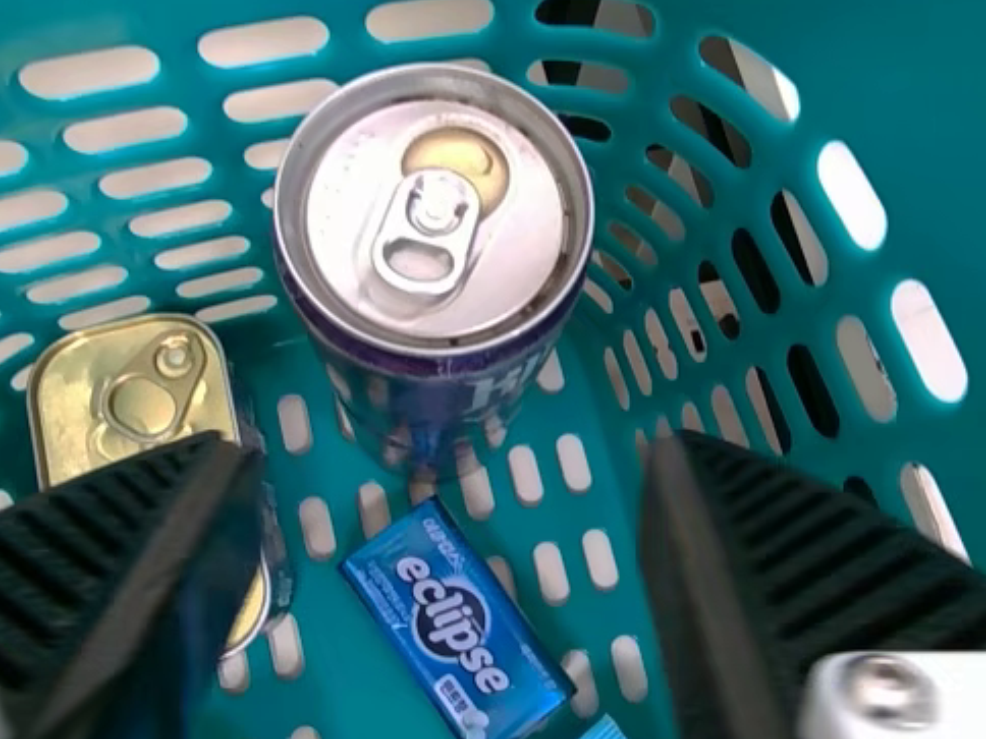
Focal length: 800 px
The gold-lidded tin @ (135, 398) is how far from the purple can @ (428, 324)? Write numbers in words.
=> five inches
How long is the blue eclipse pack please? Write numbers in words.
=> three inches
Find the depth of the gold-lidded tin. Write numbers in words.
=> nine inches
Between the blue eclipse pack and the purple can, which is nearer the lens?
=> the purple can
